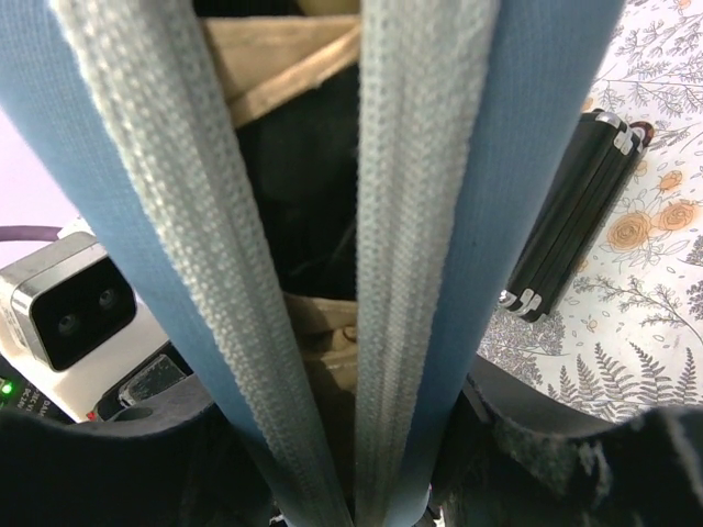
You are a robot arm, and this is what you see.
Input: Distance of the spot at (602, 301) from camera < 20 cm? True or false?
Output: false
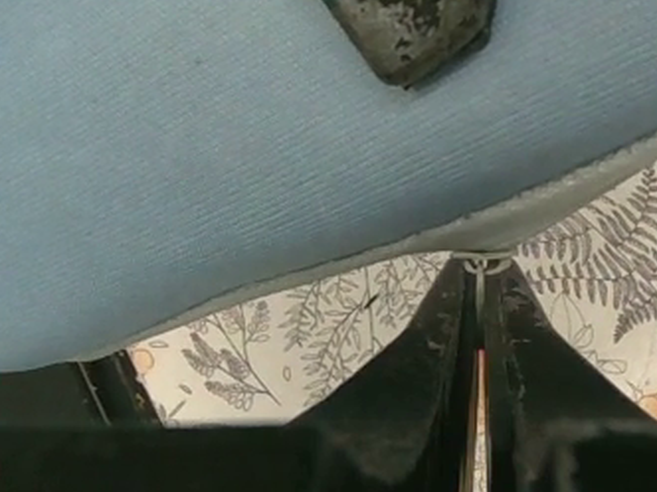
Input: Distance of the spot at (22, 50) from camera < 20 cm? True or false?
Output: true
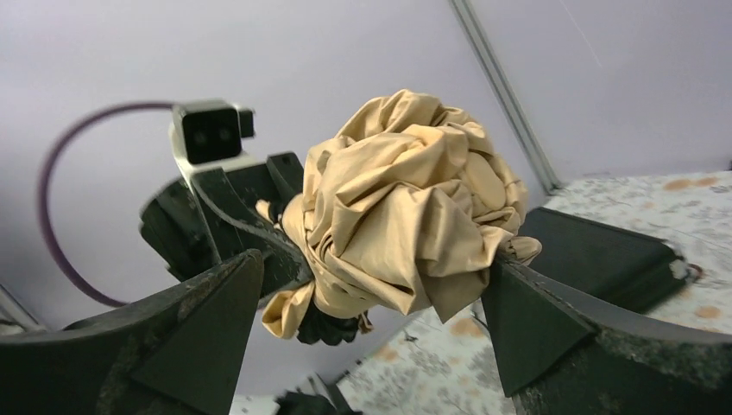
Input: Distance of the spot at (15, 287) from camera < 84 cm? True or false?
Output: true
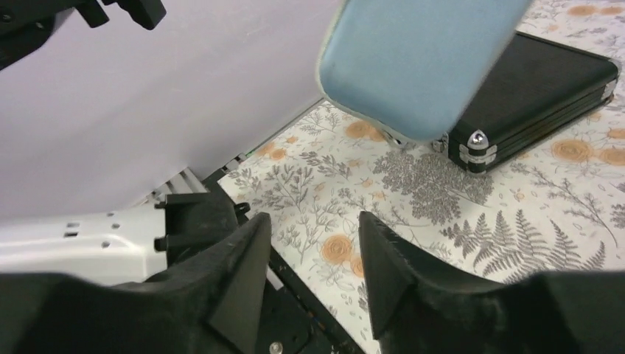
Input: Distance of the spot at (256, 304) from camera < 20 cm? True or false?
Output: true
